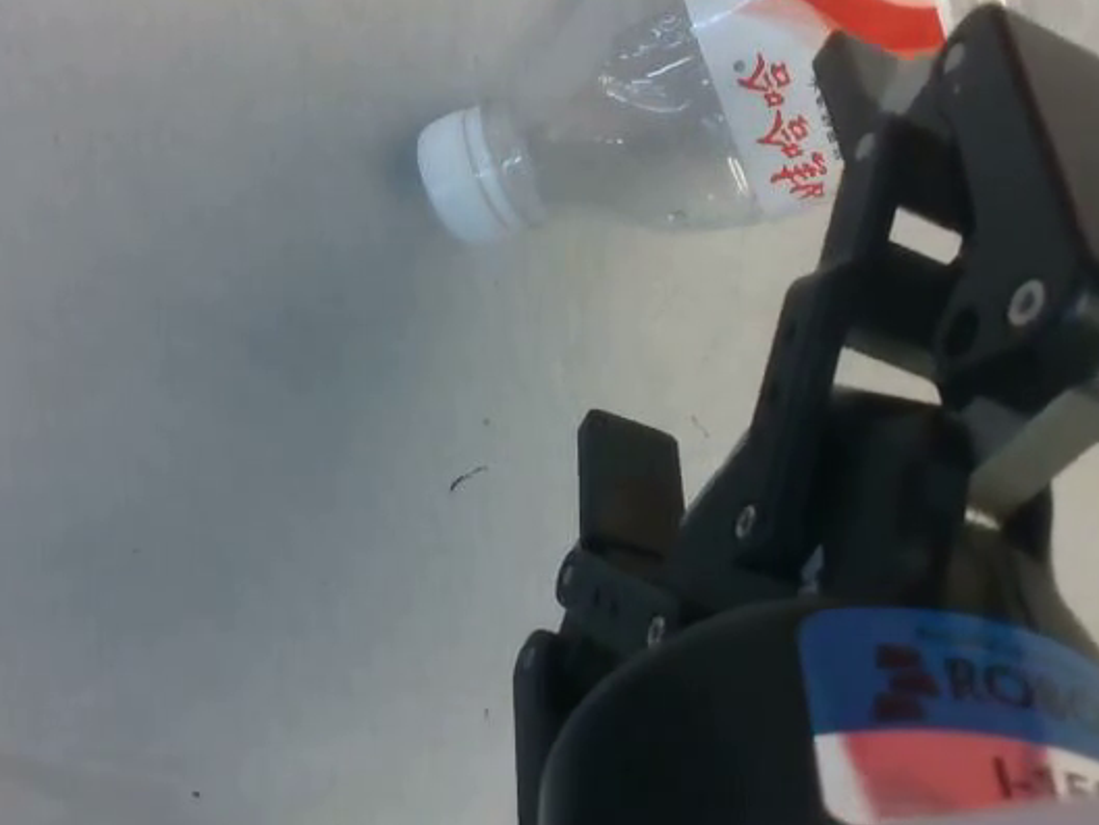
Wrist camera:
What would you say the width of the white cap is? Answer in cm. No need to be exact.
Close to 2 centimetres.
Measure the white cap for me, longest side. Answer in cm. No need to be exact.
I'd put the white cap at 3 centimetres.
